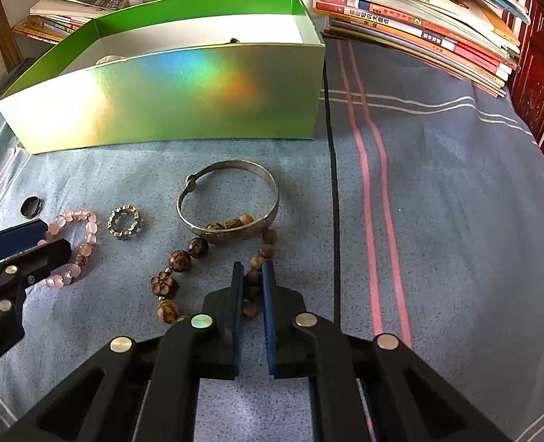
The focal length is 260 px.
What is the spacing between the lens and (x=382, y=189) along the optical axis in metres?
0.159

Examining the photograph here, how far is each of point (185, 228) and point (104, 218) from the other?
0.060 metres

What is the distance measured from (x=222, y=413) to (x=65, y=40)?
0.378 metres

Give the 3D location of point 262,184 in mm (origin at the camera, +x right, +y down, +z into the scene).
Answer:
(-6, -23, 163)

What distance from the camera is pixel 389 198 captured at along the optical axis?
0.516ft

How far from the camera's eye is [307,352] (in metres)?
0.069

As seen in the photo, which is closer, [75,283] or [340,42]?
[75,283]

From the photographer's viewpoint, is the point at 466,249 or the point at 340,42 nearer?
the point at 466,249

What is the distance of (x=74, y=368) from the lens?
0.097 metres

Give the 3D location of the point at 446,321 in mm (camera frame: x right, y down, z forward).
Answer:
(96, 57, 115)

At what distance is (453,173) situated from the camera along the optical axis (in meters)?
0.171

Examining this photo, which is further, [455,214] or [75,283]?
[455,214]

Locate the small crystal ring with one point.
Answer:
(126, 222)

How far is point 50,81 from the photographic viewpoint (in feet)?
0.382

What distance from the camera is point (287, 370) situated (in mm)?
66

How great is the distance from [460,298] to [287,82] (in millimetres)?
165

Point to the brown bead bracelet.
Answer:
(214, 267)

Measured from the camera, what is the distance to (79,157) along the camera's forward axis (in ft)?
0.573

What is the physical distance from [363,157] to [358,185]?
23 mm

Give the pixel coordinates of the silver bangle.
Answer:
(229, 202)
